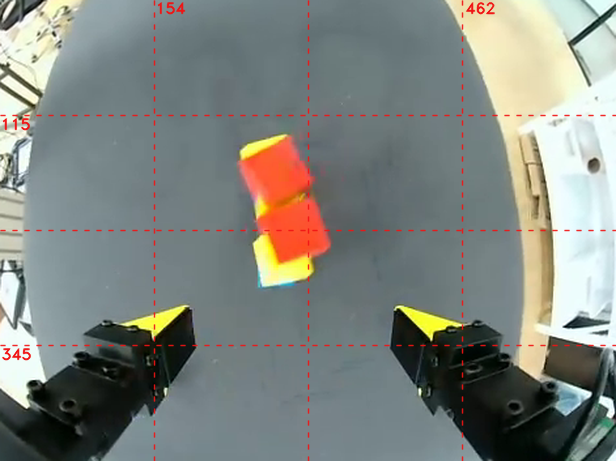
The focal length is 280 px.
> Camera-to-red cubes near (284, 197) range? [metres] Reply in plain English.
Its depth is about 0.148m.
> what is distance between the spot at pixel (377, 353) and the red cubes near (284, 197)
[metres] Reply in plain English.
Best guess: 0.210m.
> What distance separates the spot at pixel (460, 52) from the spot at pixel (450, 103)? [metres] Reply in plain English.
Roughly 0.113m.
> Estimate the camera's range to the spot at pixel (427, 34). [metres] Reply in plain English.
That's 0.299m.
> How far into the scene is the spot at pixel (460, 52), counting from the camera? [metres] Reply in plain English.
Maybe 0.303m.
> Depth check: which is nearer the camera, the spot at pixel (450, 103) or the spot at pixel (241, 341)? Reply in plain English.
Looks like the spot at pixel (241, 341).
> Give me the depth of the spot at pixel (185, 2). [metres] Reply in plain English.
It's roughly 0.267m from the lens.
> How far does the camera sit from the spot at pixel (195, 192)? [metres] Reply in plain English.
I'd estimate 0.258m.
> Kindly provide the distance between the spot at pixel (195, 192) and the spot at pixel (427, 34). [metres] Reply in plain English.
~0.380m
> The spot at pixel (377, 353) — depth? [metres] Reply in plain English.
Close to 0.268m.
